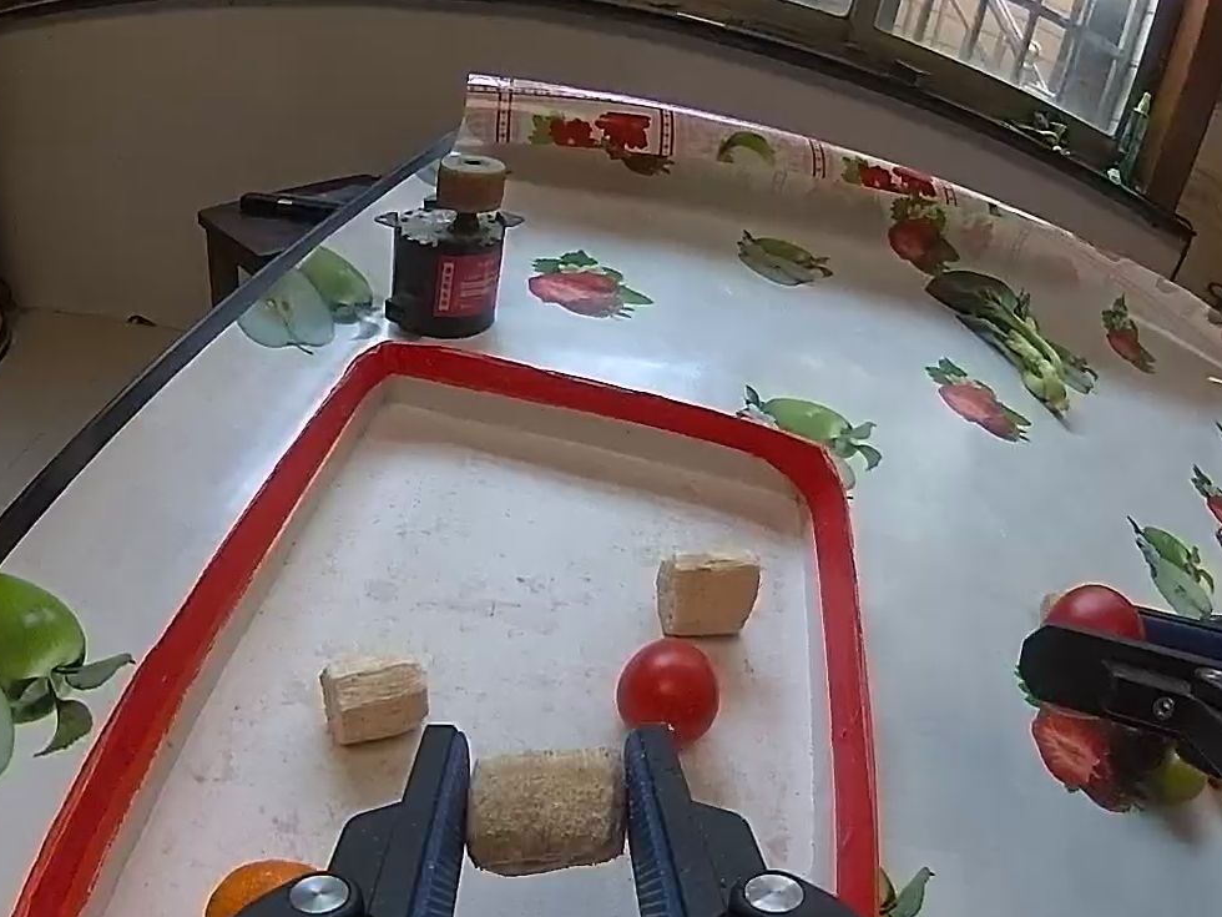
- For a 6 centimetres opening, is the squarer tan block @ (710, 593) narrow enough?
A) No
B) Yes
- B
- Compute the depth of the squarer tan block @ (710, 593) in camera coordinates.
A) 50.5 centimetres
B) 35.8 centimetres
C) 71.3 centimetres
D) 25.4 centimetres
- D
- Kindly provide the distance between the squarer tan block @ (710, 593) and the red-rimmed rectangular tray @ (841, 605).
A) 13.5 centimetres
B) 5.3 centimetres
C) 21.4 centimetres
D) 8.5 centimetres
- B
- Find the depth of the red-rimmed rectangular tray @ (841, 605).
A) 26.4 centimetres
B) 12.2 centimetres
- A
